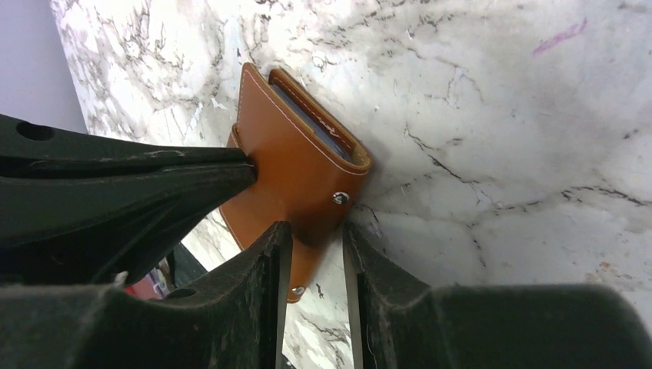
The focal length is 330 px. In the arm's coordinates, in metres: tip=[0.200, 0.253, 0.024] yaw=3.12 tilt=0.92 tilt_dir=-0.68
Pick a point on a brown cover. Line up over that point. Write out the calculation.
Brown cover: pixel (304, 172)
Going straight down, the gripper lands at: (316, 228)
Offset right in the image ~ 0.001 m
Offset up in the image ~ 0.028 m
Image right, in the arm's axes = (cos(yaw), sin(yaw)) = (cos(3.12), sin(3.12)) = (-1.000, 0.022)
Image up, in the arm's axes = (-sin(yaw), cos(yaw)) = (-0.022, -1.000)
Move = offset right * image right + offset up * image up = 0.001 * (-1.000, 0.022) + 0.028 * (-0.022, -1.000) = (-0.002, -0.028) m
Goal = tip + move = (0.200, 0.253) + (-0.002, -0.028) = (0.198, 0.225) m
Length of the move = sqrt((-0.002)**2 + (-0.028)**2) = 0.028 m
Lined up before the move (within 0.02 m)? 0.028 >= 0.02, so no
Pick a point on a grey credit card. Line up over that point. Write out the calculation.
Grey credit card: pixel (331, 144)
Going straight down, the gripper lands at: (316, 228)
Offset right in the image ~ 0.005 m
Offset up in the image ~ 0.038 m
Image right, in the arm's axes = (cos(yaw), sin(yaw)) = (cos(3.12), sin(3.12)) = (-1.000, 0.022)
Image up, in the arm's axes = (-sin(yaw), cos(yaw)) = (-0.022, -1.000)
Move = offset right * image right + offset up * image up = 0.005 * (-1.000, 0.022) + 0.038 * (-0.022, -1.000) = (-0.006, -0.038) m
Goal = tip + move = (0.200, 0.253) + (-0.006, -0.038) = (0.194, 0.215) m
Length of the move = sqrt((-0.006)**2 + (-0.038)**2) = 0.038 m
Lined up before the move (within 0.02 m)? 0.038 >= 0.02, so no
